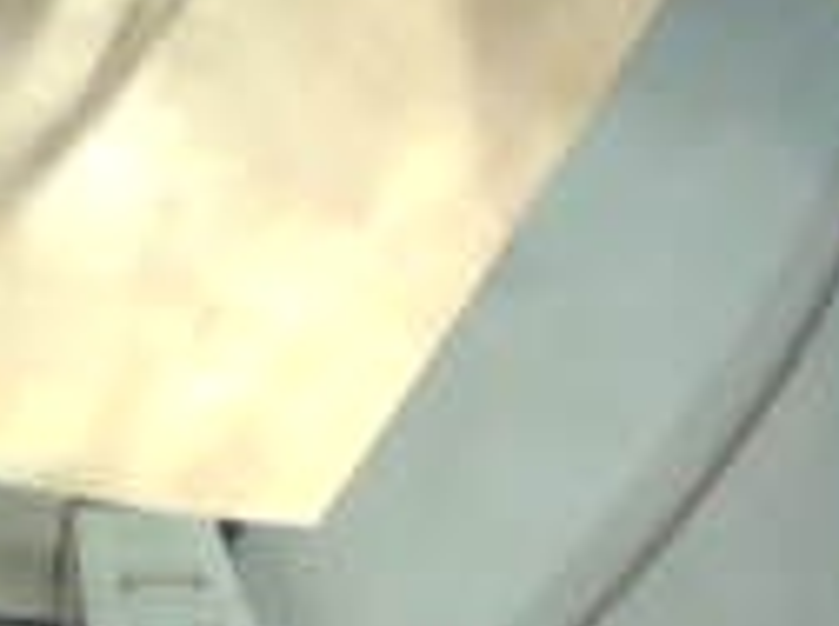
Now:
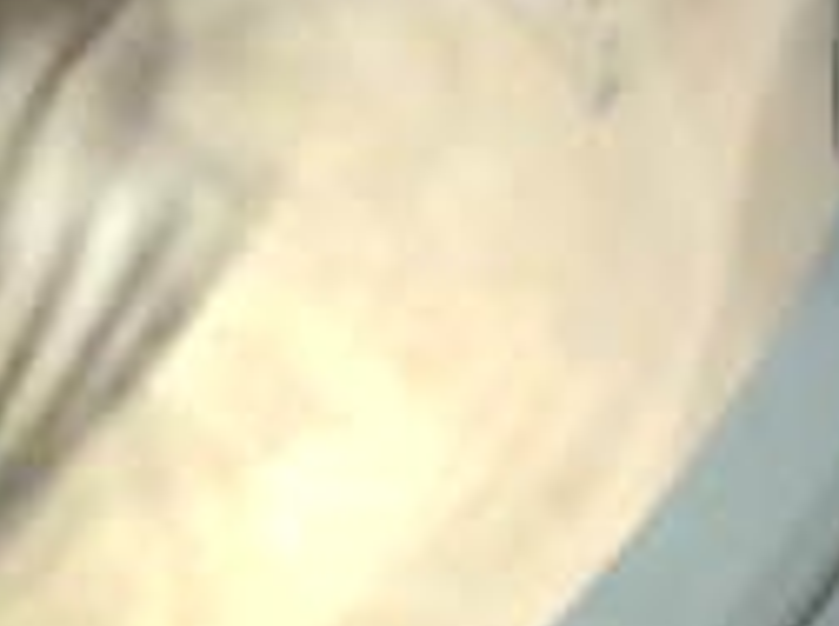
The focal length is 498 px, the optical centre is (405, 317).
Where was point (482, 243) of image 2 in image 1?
[218, 36]
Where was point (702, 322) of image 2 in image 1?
[458, 90]
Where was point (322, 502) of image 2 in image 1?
[163, 188]
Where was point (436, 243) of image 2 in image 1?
[190, 39]
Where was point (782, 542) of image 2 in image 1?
[716, 355]
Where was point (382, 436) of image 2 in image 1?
[188, 146]
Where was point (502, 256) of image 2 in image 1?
[234, 42]
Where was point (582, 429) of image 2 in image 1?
[353, 161]
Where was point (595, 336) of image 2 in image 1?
[332, 90]
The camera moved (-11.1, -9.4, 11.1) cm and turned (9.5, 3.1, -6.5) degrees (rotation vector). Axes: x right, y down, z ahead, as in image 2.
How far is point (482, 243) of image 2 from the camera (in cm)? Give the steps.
Same point in image 1: (218, 36)
Lens distortion: too large to triangulate
Depth by eye ≈ 12.5 cm
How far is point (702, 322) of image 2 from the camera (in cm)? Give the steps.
Same point in image 1: (458, 90)
Lens distortion: too large to triangulate
Depth by eye ≈ 21.6 cm
